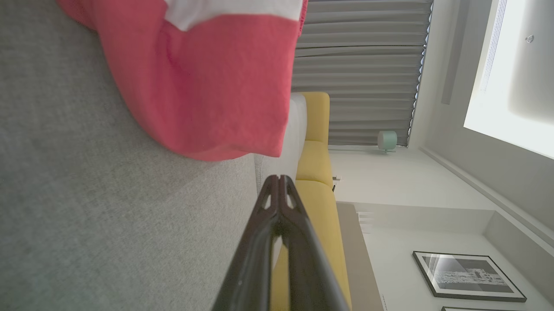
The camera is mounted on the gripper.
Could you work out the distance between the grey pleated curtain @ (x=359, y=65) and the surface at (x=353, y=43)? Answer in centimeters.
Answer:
31.9 cm
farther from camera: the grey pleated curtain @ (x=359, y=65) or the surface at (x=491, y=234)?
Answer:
the grey pleated curtain @ (x=359, y=65)
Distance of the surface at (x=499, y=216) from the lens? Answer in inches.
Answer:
69.5 in
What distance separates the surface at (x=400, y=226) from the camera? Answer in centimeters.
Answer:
203.4 cm
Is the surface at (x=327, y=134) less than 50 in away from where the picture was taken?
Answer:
no
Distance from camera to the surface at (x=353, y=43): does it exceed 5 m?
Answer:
no
